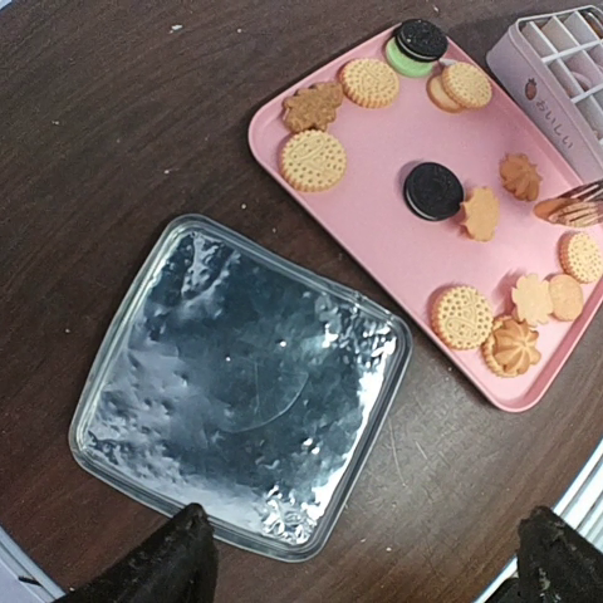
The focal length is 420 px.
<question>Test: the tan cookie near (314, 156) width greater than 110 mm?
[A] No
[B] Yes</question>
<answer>A</answer>
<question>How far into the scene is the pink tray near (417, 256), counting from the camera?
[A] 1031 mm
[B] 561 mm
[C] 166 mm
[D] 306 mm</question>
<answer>D</answer>
